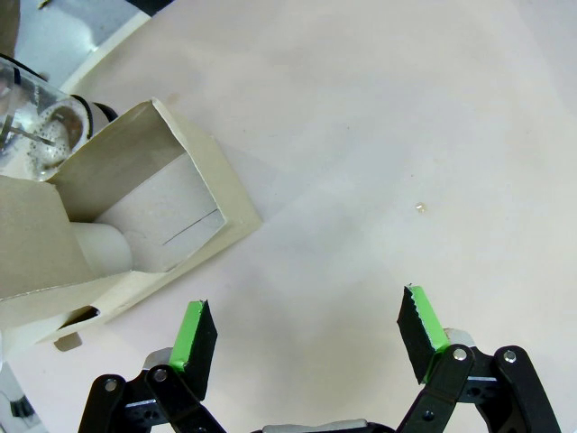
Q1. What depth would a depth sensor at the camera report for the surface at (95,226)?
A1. 9.2 inches.

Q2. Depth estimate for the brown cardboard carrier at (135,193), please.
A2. 10.3 inches.

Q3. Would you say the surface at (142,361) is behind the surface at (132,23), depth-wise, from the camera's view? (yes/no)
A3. No.

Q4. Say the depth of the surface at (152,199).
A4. 10.2 inches.

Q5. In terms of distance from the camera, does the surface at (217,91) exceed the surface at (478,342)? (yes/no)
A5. Yes.

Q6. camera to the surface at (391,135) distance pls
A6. 9.2 inches.

